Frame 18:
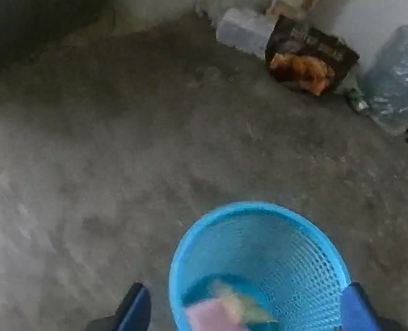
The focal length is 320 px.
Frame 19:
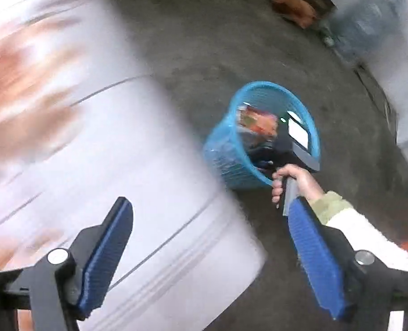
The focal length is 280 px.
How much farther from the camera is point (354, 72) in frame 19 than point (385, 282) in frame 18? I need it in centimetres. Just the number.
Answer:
60.6
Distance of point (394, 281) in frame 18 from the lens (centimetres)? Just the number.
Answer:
66.4
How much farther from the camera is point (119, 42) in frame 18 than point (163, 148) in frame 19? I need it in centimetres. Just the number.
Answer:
76.4
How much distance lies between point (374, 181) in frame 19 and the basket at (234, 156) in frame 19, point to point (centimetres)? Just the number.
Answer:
90.7
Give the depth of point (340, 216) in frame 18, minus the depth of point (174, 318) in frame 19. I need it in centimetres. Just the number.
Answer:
59.3
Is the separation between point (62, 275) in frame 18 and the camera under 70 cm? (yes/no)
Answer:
Yes
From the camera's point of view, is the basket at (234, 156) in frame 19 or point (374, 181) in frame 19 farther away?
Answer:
point (374, 181) in frame 19
